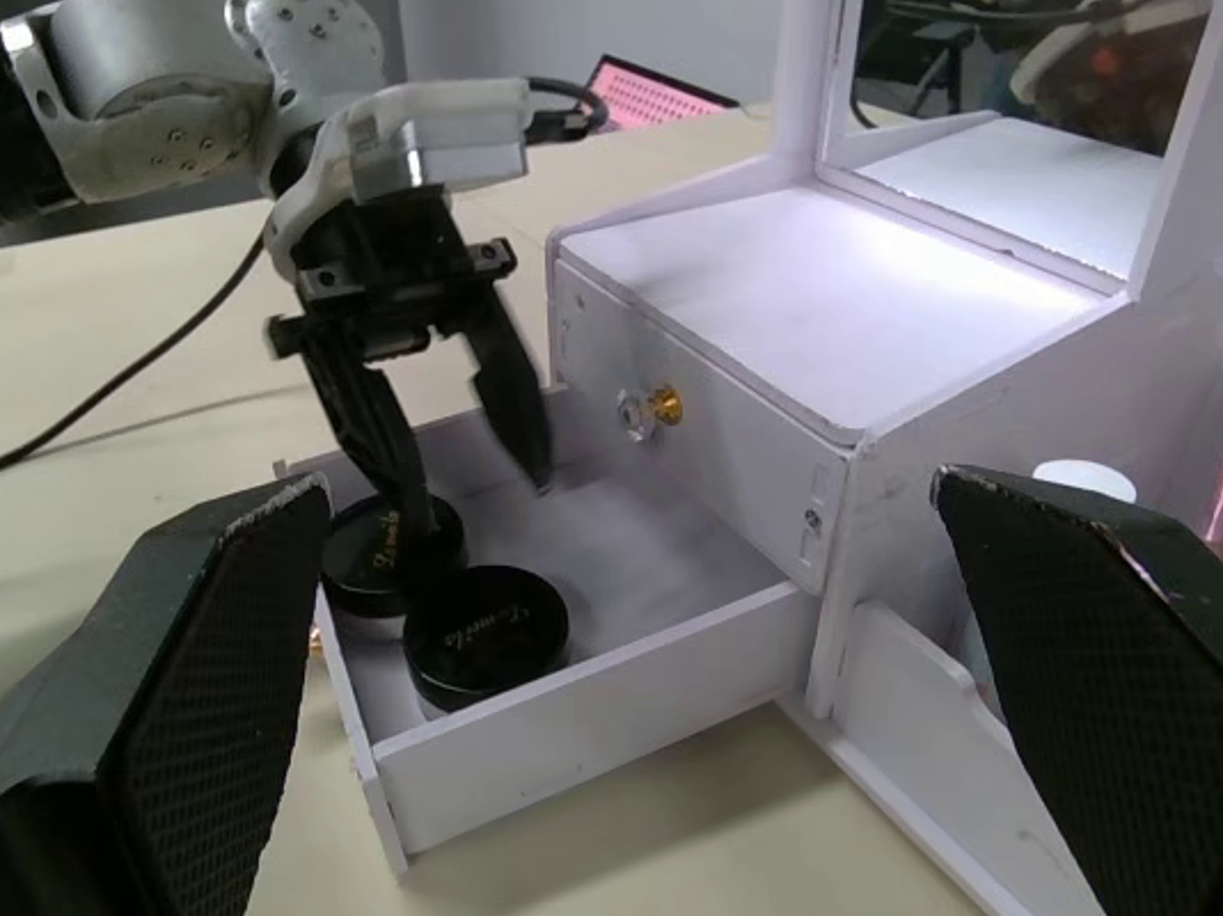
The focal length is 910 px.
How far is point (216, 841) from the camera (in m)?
0.070
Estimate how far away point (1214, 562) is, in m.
0.072
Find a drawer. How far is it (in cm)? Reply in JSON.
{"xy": [770, 477], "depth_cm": 26.1}
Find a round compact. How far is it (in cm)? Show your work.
Position in the image: (486, 630)
Opposite edges: (408, 660), (562, 600)
Span in pixels = sqrt((562 - 408)^2 + (660 - 600)^2) = 165 px
Actual span ≈ 5.1 cm
Depth = focal length * actual span / span in pixels = 910 * 5.1 / 165 = 28.1 cm
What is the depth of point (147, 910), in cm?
6.2
